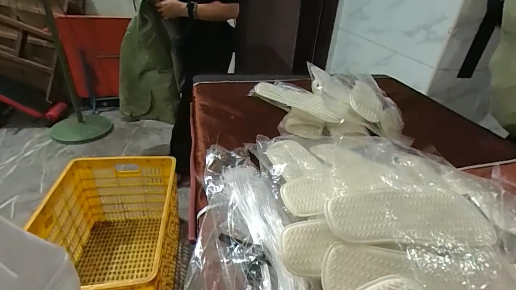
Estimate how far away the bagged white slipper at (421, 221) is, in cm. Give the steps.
Edges: (325, 217), (489, 221)
Actual size parallel to the image plane ≈ 25.4 cm
Apparent size = √((489 - 325)² + (221 - 217)²) = 164 px
Focal length ≈ 280 px
Depth = focal length × actual size / apparent size = 280 × 25.4 / 164 = 43.4 cm
